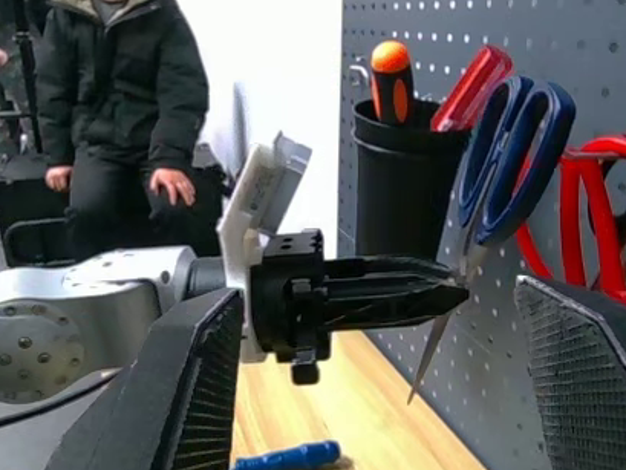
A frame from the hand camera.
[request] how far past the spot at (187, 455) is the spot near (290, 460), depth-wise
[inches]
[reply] 16.5 inches
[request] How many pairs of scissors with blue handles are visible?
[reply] One pair of scissors with blue handles is visible.
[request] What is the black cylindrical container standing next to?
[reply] The grey perforated panel.
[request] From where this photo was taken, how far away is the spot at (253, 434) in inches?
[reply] 21.0 inches
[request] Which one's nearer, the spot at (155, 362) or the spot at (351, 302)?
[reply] The spot at (155, 362)
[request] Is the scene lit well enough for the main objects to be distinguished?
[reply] Yes, the scene is bright enough for the main objects to be distinguished.
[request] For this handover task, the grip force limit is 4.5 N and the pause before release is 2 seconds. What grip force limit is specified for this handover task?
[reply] 4.5 N
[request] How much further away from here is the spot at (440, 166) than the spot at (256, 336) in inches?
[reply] 3.6 inches
